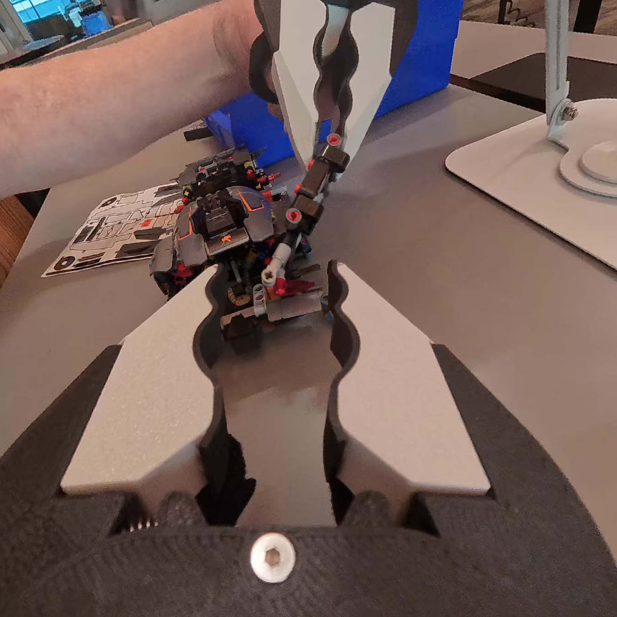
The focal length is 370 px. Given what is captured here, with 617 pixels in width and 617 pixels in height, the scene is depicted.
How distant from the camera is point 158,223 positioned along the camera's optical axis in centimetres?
39.9

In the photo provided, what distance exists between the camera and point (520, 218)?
10.97 inches

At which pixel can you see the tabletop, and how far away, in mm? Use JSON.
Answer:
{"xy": [434, 314], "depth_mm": 234}

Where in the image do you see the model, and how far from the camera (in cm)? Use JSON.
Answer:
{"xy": [218, 231], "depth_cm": 22.3}

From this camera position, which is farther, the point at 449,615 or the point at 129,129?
the point at 129,129

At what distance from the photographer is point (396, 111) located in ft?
1.507

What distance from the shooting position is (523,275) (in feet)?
0.793

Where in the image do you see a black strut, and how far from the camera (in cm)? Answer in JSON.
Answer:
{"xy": [314, 183], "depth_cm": 18.2}

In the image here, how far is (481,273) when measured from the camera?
9.84 inches

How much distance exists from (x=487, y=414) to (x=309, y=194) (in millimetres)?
133

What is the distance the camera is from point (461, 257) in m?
0.264

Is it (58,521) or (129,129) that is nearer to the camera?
(58,521)

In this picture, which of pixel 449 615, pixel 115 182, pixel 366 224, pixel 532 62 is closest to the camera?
pixel 449 615

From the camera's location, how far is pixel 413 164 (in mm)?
365

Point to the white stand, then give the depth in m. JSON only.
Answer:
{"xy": [601, 204], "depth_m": 0.266}

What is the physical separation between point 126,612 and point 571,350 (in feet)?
0.728

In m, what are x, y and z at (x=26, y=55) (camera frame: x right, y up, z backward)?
(-0.424, 0.383, -0.512)

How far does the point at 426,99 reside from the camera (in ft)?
1.524

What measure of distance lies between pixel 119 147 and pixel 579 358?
38.0 centimetres

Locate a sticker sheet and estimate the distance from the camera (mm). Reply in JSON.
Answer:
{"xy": [118, 228], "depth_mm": 411}

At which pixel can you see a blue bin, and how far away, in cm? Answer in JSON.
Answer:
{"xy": [424, 52], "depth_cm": 42.8}

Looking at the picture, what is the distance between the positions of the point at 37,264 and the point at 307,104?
37.6 cm

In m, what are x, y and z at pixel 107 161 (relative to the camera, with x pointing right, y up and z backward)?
(-0.195, 0.144, -0.338)
